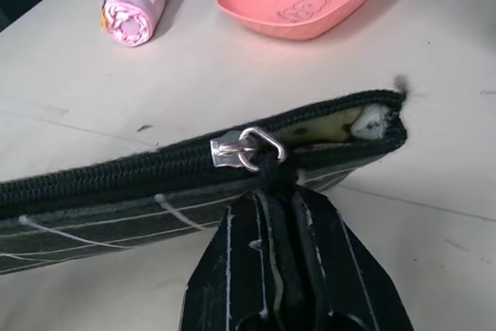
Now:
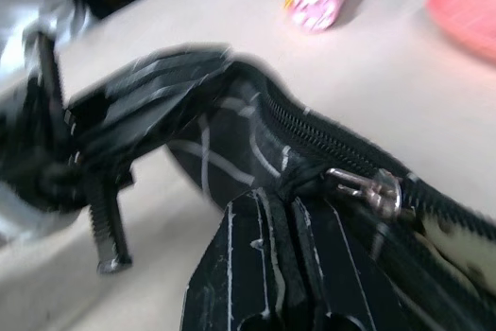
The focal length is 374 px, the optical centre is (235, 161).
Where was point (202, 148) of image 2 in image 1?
moved
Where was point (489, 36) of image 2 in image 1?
[275, 17]
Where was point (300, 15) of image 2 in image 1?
[119, 32]
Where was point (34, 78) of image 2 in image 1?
out of view
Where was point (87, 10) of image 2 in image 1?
out of view
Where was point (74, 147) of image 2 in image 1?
out of view
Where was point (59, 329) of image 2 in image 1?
out of view
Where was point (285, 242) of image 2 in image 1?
on the gripper
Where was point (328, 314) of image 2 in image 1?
on the gripper
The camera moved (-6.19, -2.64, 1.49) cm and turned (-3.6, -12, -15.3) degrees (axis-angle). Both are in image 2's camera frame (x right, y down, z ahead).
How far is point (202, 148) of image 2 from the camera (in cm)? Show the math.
In image 1: it moved, so can't triangulate
Estimated depth ≈ 15.7 cm
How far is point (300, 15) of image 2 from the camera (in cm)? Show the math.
In image 1: (119, 32)
Lens distortion: small
Corrected for the turn = (119, 32) rotated by (3.6, 12, 15.3) degrees = (238, -6)
Parallax in x = 238 - 300 = -62 px
Pixels from centre = 238 - 235 = 3 px
Depth = (focal length * move right - pixels from centre * move ahead) / parallax = (374 * (-6.19) - 3 * 1.49) / (-62) = (-2315.06 - 4.47) / (-62) = -2319.53 / (-62) = 37.4 cm
